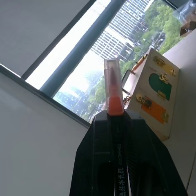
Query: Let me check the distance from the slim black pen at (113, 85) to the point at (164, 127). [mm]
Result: I get 319 millimetres.
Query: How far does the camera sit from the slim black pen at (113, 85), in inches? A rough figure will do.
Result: That's 4 inches.
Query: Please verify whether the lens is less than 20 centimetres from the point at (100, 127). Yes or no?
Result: yes
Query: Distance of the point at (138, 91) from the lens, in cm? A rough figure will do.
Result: Its depth is about 39 centimetres.
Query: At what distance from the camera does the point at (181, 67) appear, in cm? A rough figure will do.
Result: 50 centimetres or so.
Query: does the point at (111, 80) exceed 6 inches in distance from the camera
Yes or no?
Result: no
